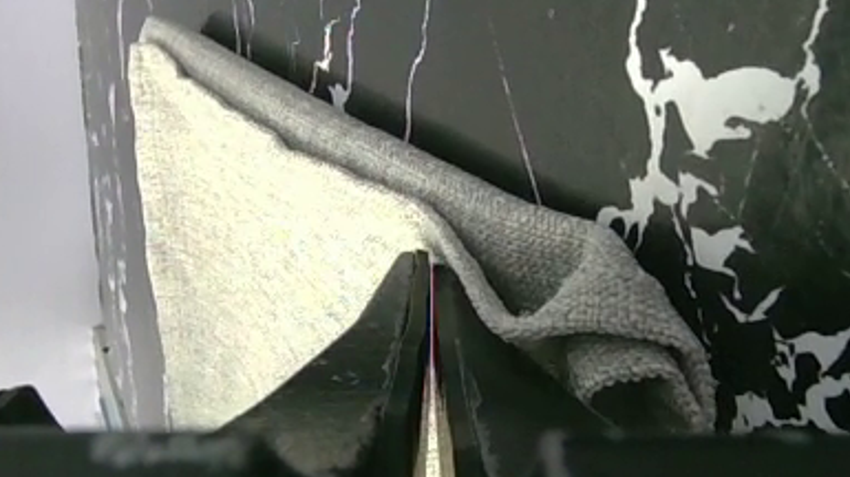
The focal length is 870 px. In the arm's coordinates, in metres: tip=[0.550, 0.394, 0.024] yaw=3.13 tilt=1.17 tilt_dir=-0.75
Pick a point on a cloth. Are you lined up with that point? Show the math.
Cloth: pixel (281, 206)
Going straight down, the gripper lands at: (463, 264)
Gap right in the image ≈ -0.067 m
Gap up in the image ≈ -0.004 m
Image right, in the arm's axes = (cos(yaw), sin(yaw)) = (cos(3.13), sin(3.13)) = (-1.000, 0.012)
Image up, in the arm's axes = (-sin(yaw), cos(yaw)) = (-0.012, -1.000)
Move = gap right × image right + gap up × image up = -0.067 × (-1.000, 0.012) + (-0.004) × (-0.012, -1.000) = (0.067, 0.003) m
Goal = tip + move = (0.550, 0.394) + (0.067, 0.003) = (0.617, 0.397) m
Distance to move = √(0.067² + 0.003²) = 0.067 m
Lined up (within 0.02 m)? 0.067 ≥ 0.02, so no
